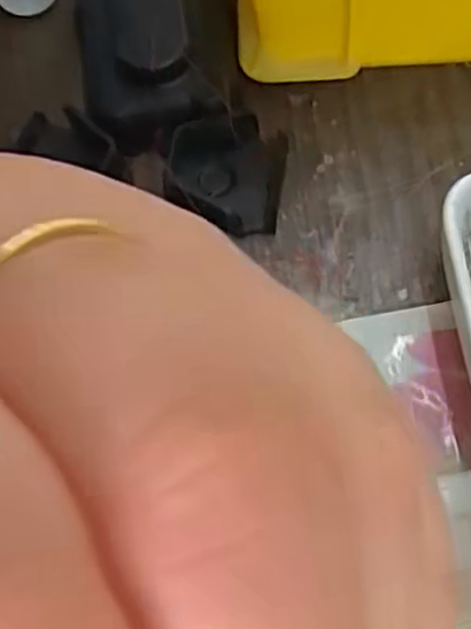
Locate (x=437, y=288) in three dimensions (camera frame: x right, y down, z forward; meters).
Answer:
(0.065, -0.008, 0.233)

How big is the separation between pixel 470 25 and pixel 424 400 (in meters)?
0.125

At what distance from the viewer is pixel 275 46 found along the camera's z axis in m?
0.255

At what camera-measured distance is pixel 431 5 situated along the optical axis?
0.224m

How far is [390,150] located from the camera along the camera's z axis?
25.1cm

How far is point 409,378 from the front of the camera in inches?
8.83

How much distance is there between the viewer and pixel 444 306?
23.0cm

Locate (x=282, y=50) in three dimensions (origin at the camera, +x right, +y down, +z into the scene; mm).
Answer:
(17, -92, 256)

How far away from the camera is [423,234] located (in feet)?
0.786

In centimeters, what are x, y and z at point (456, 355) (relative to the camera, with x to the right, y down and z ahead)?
(6.8, 1.3, 22.6)

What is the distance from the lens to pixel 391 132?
10.00 inches

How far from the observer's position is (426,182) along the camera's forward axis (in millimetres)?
245

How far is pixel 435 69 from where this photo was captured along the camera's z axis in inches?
10.26
